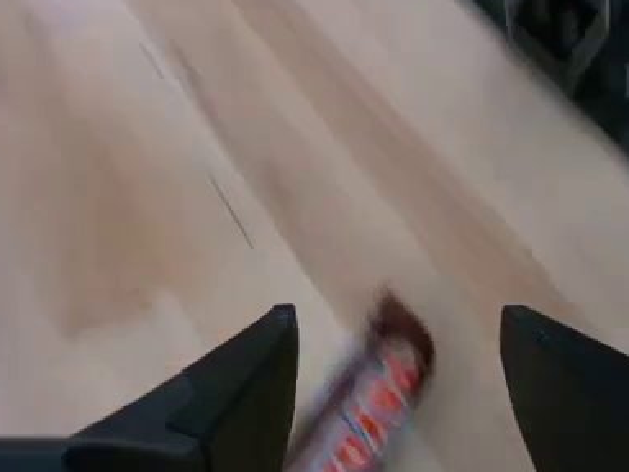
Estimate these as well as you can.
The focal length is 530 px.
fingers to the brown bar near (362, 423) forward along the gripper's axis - 0.039 metres
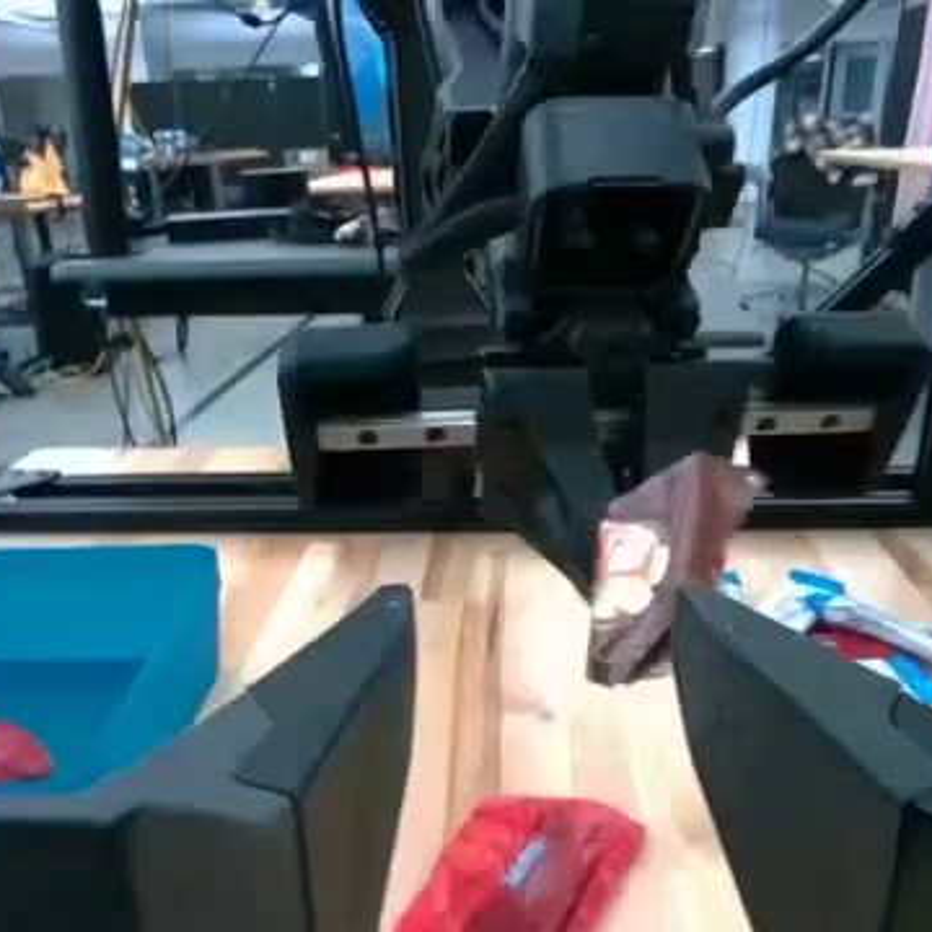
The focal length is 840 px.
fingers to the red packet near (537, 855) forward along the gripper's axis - 0.158 metres
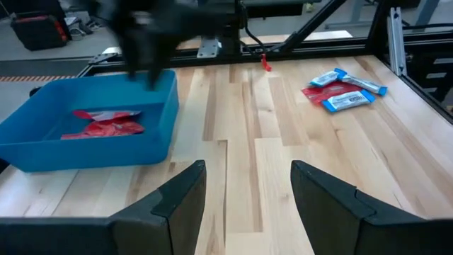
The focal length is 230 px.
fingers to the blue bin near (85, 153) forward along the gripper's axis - 0.196 metres
